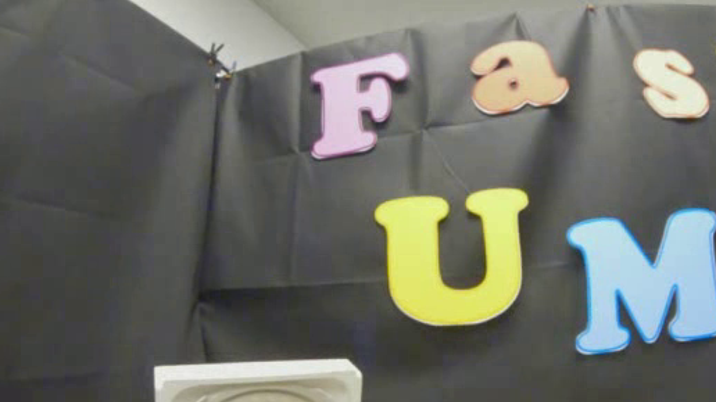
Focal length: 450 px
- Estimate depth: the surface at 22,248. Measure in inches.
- Maybe 28.6 inches.
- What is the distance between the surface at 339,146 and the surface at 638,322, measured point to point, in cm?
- About 92.3 centimeters, straight-line.
